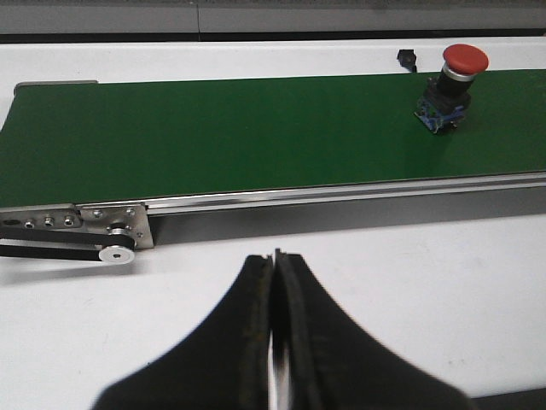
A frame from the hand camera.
**Question:** How much jaw opening does the red-capped button at pixel (x=467, y=60) require?
**Answer:** 0.035 metres.

**Question:** Find the depth of the red-capped button at pixel (x=467, y=60).
**Answer:** 0.351 metres.

